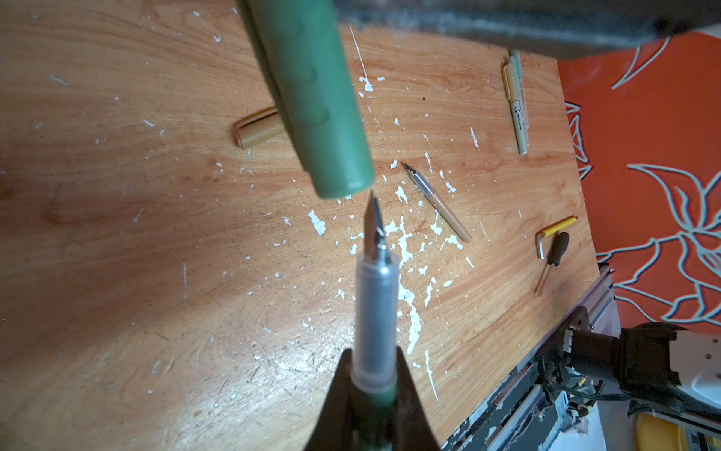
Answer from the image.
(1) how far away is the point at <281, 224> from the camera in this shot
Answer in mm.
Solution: about 191 millimeters
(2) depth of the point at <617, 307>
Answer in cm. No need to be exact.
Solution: about 60 centimeters
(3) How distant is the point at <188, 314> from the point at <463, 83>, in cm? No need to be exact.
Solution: about 38 centimeters
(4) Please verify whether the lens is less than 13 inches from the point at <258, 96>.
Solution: yep
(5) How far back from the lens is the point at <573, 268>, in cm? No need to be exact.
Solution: about 48 centimeters
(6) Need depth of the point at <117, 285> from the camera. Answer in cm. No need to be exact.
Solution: about 14 centimeters
